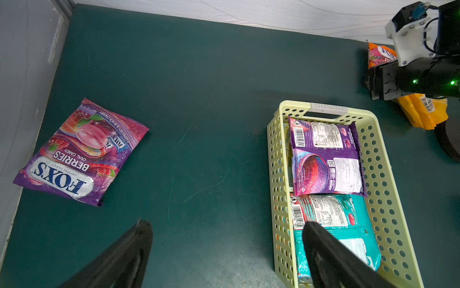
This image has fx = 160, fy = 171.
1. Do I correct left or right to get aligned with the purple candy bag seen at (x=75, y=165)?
Left
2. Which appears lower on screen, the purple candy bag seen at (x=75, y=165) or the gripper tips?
The gripper tips
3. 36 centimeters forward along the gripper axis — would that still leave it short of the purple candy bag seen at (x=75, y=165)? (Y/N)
N
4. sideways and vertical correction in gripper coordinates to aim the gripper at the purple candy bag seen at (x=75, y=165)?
Left: 24.2 centimeters, then down: 6.3 centimeters
